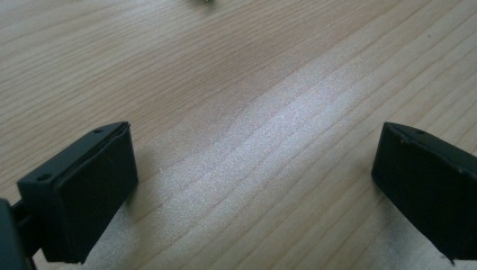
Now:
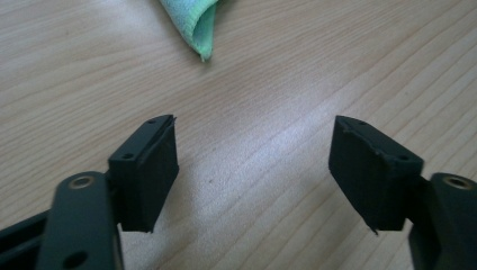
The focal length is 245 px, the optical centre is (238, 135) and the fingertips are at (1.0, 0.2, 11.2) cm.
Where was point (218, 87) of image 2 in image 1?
[223, 29]
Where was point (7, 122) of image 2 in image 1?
out of view
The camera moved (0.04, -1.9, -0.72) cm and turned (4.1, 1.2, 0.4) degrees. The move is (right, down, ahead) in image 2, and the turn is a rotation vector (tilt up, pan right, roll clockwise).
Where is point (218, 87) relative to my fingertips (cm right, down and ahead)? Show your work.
Same point in image 1: (223, 29)
Lens distortion: small
Without the rotation = (223, 29) rotated by (-4.1, -1.2, -0.4) degrees = (218, 49)
Shift in y = 49 - 87 = -38 px
Pixels from centre = 49 - 135 = -86 px
Depth = (focal length × move down - pixels from centre × move ahead) / shift = (245 × (-1.9) - (-86) × (-0.72)) / (-38) = (-465.5 - 61.92) / (-38) = -527.42 / (-38) = 13.9 cm
Right of the camera = (x - centre x) × depth / focal length = (218 - 238) × 13.9 / 245 = -1.1 cm
Down from the camera = (y - centre y) × depth / focal length = (87 - 135) × 13.9 / 245 = -2.7 cm
From the fingertips = (right, down, depth) - fingertips = (-1.1, -2.7, 13.9) - (1.0, 0.2, 11.2) = (-2.1, -2.9, 2.7) cm
Between the fingers? no
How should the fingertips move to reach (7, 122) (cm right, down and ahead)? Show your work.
Same point in image 1: out of view, so can't triangulate
Depth by eye ≈ 12.3 cm
Right of the camera = (x - centre x) × depth / focal length = (7 - 238) × 12.3 / 245 = -11.6 cm
Down from the camera = (y - centre y) × depth / focal length = (122 - 135) × 12.3 / 245 = -0.7 cm
From the fingertips = (right, down, depth) - fingertips = (-11.6, -0.7, 12.3) - (1.0, 0.2, 11.2) = (-12.6, -0.9, 1.1) cm
Between the fingers? no
